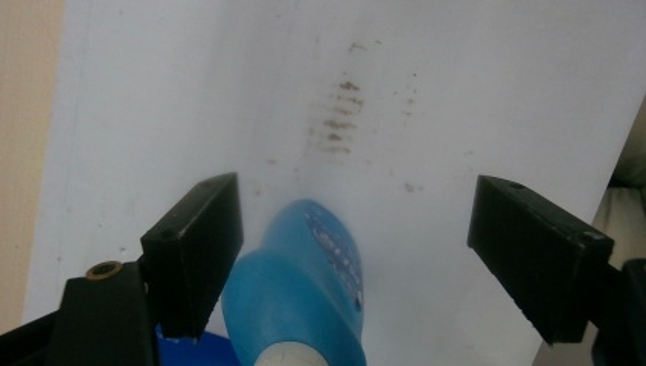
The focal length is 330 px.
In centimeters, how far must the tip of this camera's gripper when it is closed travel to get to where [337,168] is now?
18.3

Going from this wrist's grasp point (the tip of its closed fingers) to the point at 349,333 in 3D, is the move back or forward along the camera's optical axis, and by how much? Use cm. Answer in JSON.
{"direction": "forward", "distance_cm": 3.6}

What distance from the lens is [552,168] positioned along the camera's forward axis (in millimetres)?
282

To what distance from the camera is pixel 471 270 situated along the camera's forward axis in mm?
300

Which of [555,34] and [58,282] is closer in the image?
[555,34]

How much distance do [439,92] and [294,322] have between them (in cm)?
22.5

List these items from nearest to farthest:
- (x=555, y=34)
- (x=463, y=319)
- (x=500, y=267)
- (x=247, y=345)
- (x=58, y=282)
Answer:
(x=500, y=267) → (x=247, y=345) → (x=555, y=34) → (x=463, y=319) → (x=58, y=282)

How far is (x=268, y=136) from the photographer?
296mm

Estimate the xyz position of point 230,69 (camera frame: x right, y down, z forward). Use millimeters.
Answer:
(-82, -100, 291)

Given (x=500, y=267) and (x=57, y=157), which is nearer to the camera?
(x=500, y=267)

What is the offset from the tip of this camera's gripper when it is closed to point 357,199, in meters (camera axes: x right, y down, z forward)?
(0.021, 0.007, 0.185)

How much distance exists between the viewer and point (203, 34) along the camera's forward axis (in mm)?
288

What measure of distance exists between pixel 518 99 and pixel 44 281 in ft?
1.583

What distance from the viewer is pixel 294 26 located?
0.282 metres

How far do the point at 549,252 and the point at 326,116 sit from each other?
0.234 metres

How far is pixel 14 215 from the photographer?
1.123 ft

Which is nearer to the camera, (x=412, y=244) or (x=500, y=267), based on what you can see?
(x=500, y=267)

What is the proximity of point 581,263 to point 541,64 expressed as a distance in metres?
0.269

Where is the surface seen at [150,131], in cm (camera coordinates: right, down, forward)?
(-16.0, -4.7, 30.4)

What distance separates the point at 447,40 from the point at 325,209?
0.579 feet

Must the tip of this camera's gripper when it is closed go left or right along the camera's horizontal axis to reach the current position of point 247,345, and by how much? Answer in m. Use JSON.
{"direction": "left", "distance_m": 0.042}

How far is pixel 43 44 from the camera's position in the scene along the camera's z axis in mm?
303

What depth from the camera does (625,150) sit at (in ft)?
0.985

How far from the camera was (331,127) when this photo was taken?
29.1 centimetres

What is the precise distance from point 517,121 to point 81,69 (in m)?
0.390

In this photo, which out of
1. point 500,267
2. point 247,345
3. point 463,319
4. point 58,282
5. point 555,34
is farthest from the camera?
point 58,282

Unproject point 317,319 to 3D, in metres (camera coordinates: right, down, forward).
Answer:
(-0.002, 0.059, 0.143)
